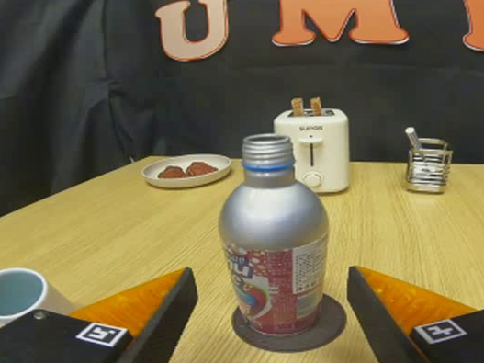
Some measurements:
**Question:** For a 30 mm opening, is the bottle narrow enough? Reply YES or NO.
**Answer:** NO

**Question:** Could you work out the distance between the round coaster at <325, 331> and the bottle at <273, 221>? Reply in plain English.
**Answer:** Close to 144 mm.

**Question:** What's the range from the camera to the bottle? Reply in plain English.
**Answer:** 164 mm or so.

